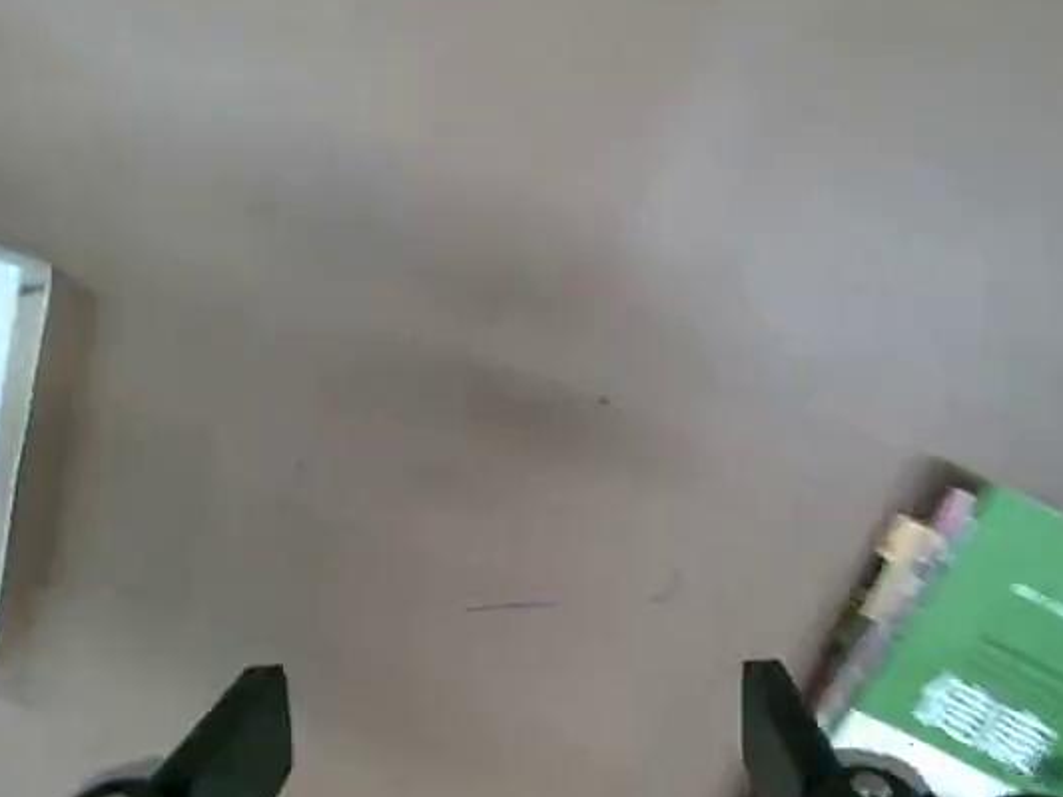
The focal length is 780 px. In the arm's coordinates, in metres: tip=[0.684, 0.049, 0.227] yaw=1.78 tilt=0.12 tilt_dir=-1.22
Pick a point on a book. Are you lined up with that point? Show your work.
Book: pixel (1038, 672)
Spot straight below the gripper: (604, 449)
Error right in the picture ≈ 0.183 m
Error up in the picture ≈ -0.083 m
Picture right, in the arm's axes = (cos(yaw), sin(yaw)) = (cos(1.78), sin(1.78)) = (-0.208, 0.978)
Picture up, in the arm's axes = (-sin(yaw), cos(yaw)) = (-0.978, -0.208)
Move = error right * picture right + error up * picture up = 0.183 * (-0.208, 0.978) + (-0.083) * (-0.978, -0.208) = (0.043, 0.196) m
Target = tip + move = (0.684, 0.049) + (0.043, 0.196) = (0.727, 0.245) m
Distance to move = sqrt(0.043^2 + 0.196^2) = 0.201 m
Lined up (within 0.02 m)? 0.201 >= 0.02, so no
